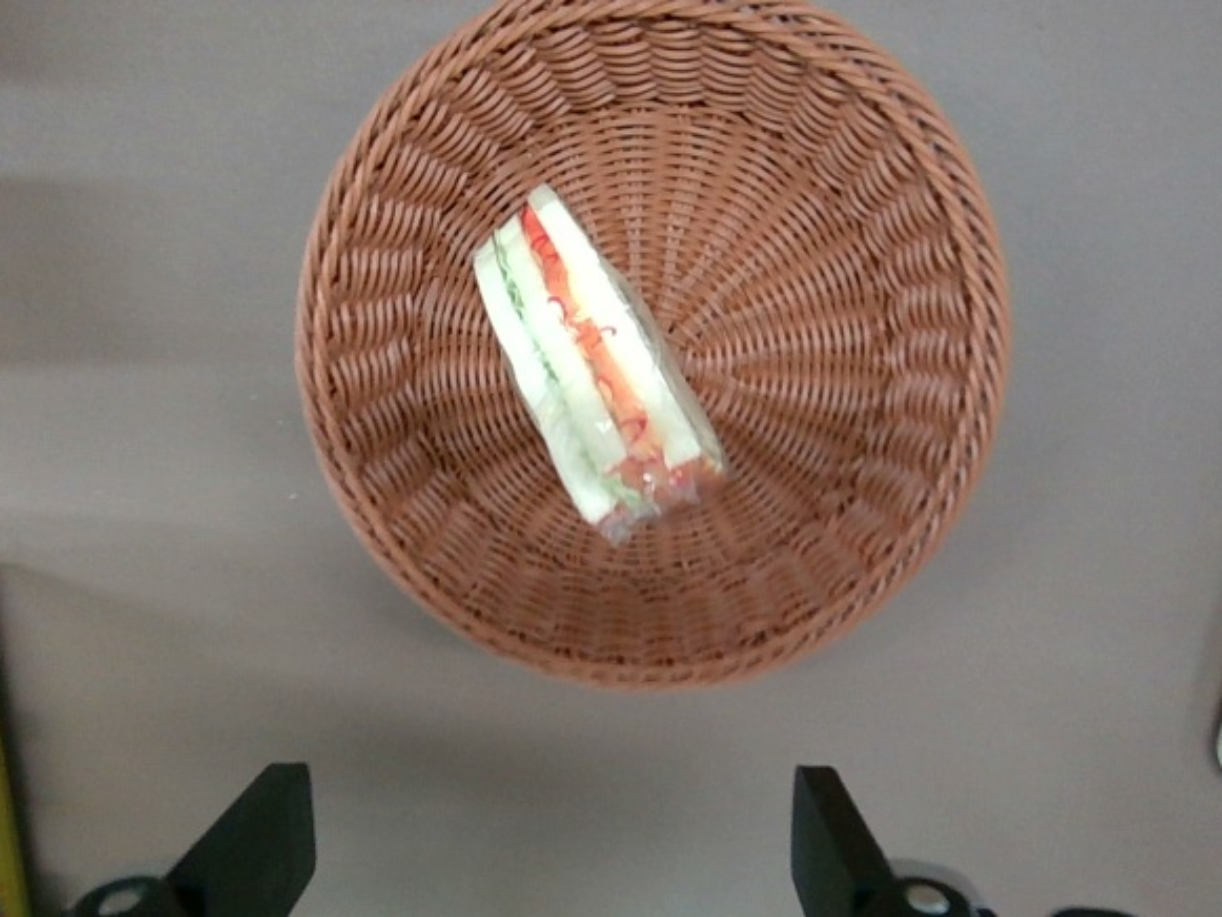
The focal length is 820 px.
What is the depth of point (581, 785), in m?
0.464
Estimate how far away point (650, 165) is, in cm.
35.4
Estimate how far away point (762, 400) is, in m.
0.379
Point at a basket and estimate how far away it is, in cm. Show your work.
Pixel: (743, 152)
Edge pixels: (297, 343), (1008, 343)
Size in pixels = 1008 - 297 = 711 px
Actual size ≈ 29.0 cm
Distance = focal length × actual size / size in pixels = 820 × 29.0 / 711 = 33.4 cm
